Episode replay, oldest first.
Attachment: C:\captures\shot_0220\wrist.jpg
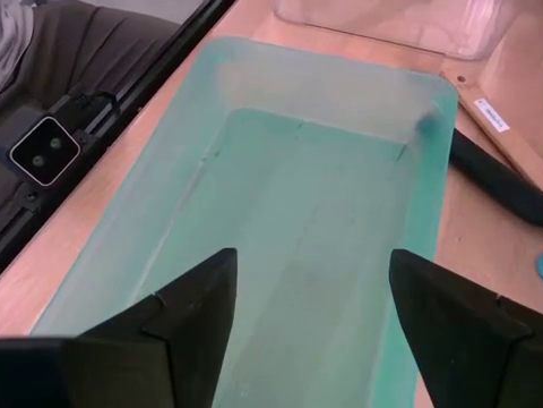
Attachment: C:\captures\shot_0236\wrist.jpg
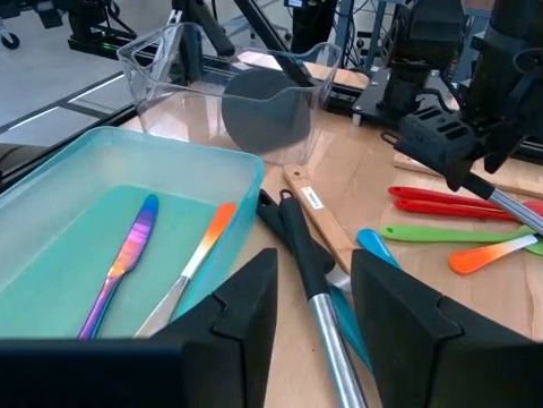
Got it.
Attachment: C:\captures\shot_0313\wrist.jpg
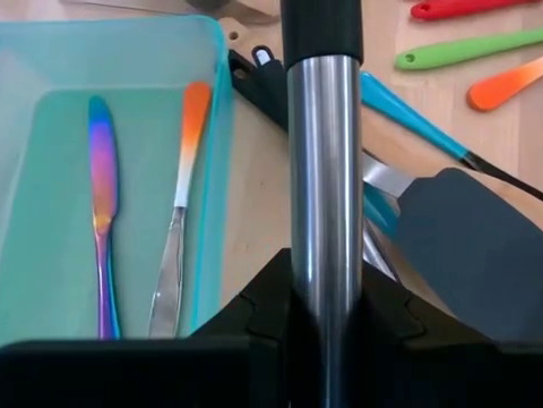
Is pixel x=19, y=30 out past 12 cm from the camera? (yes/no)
Yes

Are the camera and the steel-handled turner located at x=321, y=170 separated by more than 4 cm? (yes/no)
Yes

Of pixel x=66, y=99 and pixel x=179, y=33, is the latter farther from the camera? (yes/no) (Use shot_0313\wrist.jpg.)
No

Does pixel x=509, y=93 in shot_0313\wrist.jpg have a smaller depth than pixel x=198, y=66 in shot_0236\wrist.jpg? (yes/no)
Yes

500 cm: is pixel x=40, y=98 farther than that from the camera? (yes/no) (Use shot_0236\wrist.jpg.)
No

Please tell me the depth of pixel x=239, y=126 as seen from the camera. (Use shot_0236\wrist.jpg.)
About 44.2 cm

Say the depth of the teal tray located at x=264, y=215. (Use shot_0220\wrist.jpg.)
About 28.6 cm

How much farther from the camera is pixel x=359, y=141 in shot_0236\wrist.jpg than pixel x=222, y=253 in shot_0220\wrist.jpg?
41.2 cm

